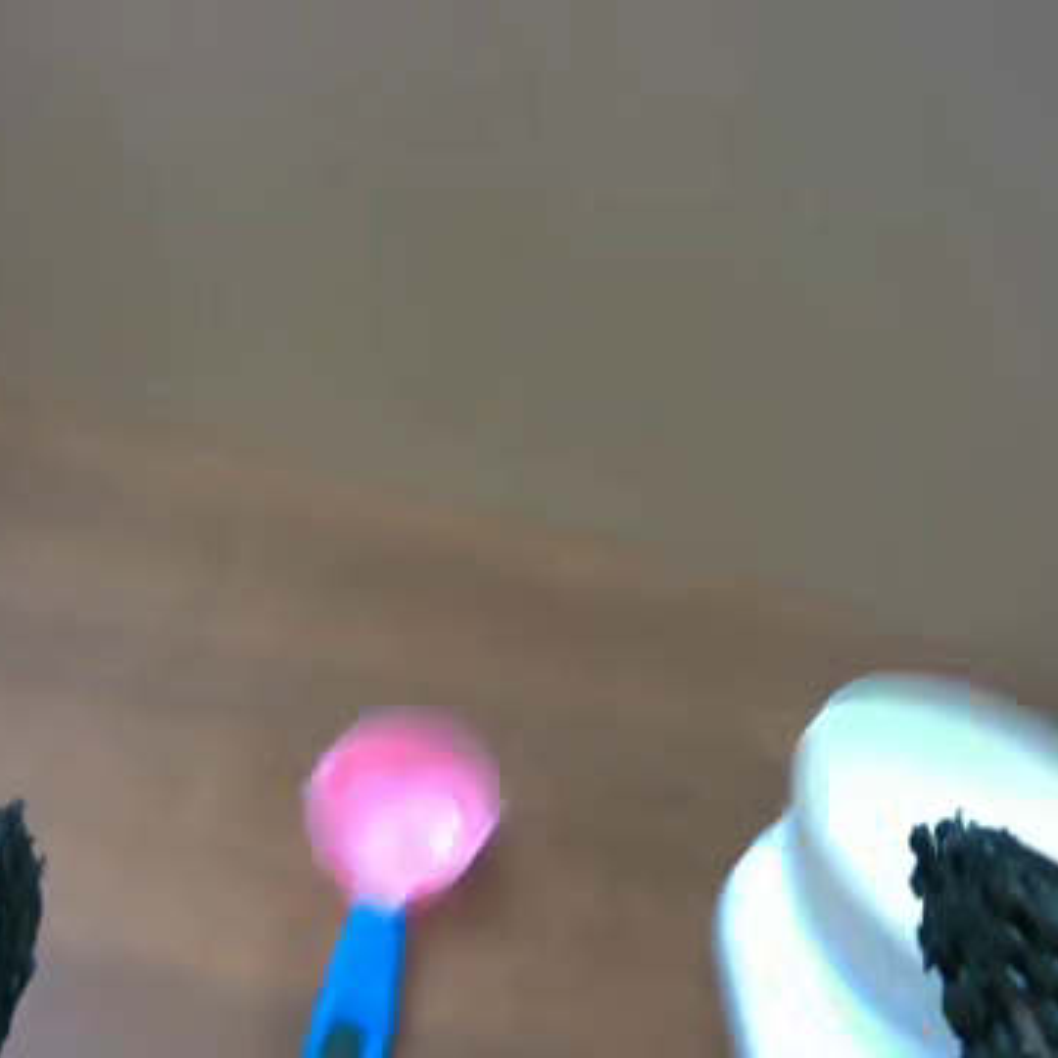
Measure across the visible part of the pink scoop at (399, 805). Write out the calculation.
True span ≈ 7.3 cm
Edge pixels: (338, 744), (463, 868)
Span in the image = √((463 − 338)² + (868 − 744)²) = 176 px
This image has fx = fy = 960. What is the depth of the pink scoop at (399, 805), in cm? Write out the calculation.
Depth = focal length × true span ÷ span in the image = 960 × 7.3 ÷ 176 = 39.8 cm
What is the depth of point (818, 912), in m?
0.365
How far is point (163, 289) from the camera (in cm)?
61.1
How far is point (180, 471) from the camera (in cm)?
62.5
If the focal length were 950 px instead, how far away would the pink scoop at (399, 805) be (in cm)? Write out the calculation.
Depth = focal length × true span ÷ span in the image = 950 × 7.3 ÷ 176 = 39.4 cm
